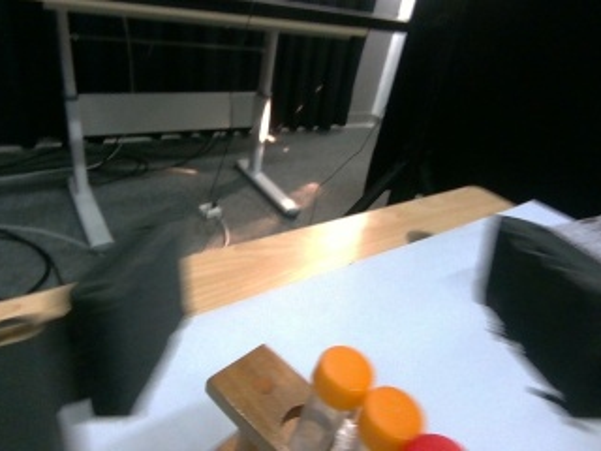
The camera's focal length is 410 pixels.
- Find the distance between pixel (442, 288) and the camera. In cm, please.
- 41 centimetres
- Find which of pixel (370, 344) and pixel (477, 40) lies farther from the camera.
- pixel (477, 40)
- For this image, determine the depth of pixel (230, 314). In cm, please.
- 33 centimetres
